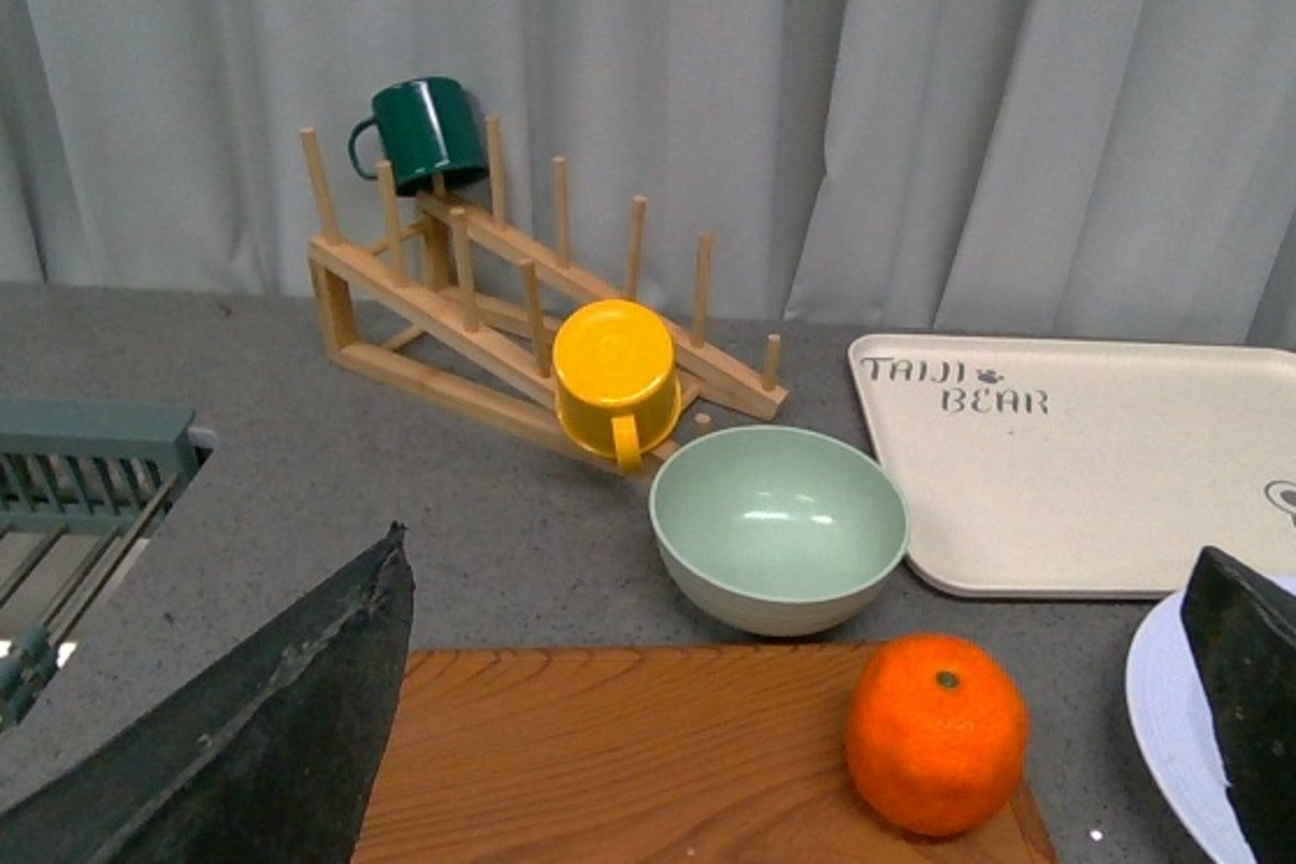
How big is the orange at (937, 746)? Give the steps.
Actual size ≈ 7.7 cm
Edges: (937, 635), (937, 834)
Apparent size = 834 − 635 = 199 px
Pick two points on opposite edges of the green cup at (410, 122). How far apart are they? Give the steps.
Actual size ≈ 7.5 cm
Edges: (402, 81), (423, 186)
Apparent size = √((423 − 402)² + (186 − 81)²) = 107 px
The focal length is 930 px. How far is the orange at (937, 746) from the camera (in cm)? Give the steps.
Distance from the camera = focal length × actual size / apparent size = 930 × 7.7 / 199 = 36.0 cm
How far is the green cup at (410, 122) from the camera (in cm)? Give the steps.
Distance from the camera = focal length × actual size / apparent size = 930 × 7.5 / 107 = 65.2 cm
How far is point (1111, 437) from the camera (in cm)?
66.3
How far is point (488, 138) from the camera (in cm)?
66.6
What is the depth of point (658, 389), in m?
0.511
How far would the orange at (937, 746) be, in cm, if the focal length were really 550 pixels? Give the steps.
Distance from the camera = focal length × actual size / apparent size = 550 × 7.7 / 199 = 21.3 cm
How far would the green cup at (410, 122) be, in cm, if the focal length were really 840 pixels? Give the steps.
Distance from the camera = focal length × actual size / apparent size = 840 × 7.5 / 107 = 58.9 cm
